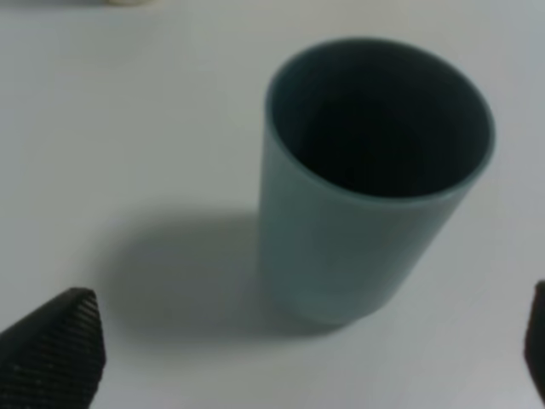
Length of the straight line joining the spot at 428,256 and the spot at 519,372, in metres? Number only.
0.069
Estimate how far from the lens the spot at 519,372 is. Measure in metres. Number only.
0.249
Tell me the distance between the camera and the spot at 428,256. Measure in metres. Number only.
0.279
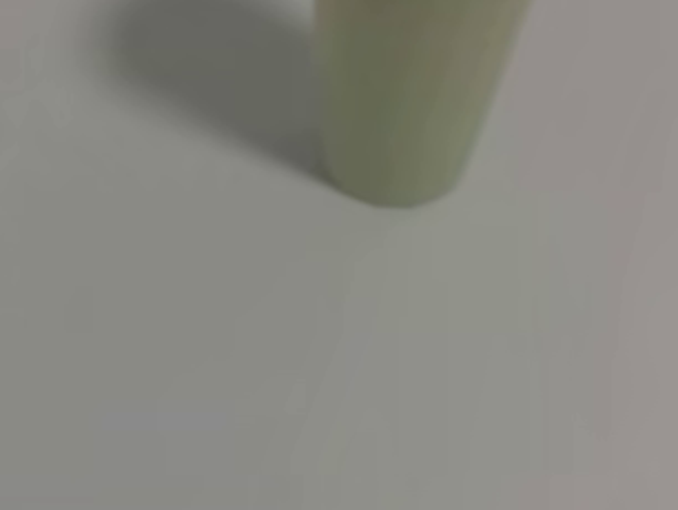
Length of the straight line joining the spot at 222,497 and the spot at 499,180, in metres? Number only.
0.144
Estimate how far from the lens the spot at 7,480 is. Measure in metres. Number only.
0.342
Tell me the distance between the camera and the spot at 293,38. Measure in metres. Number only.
0.464
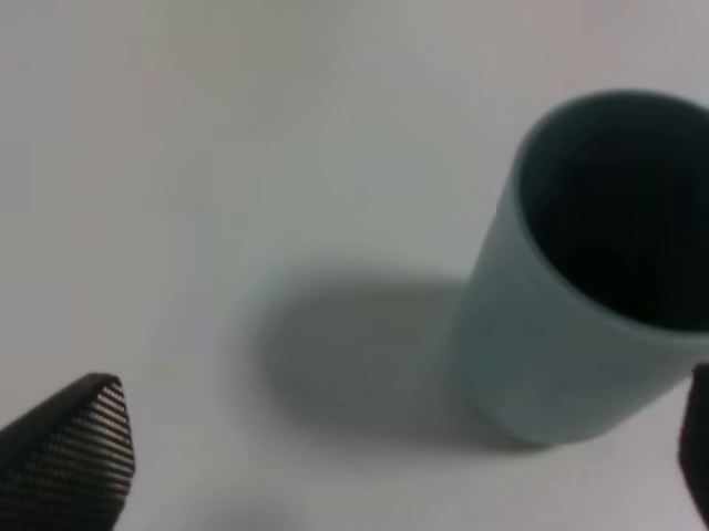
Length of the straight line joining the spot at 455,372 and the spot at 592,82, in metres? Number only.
0.159
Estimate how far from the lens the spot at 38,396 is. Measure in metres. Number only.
0.198
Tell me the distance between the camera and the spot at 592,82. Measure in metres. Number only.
0.300
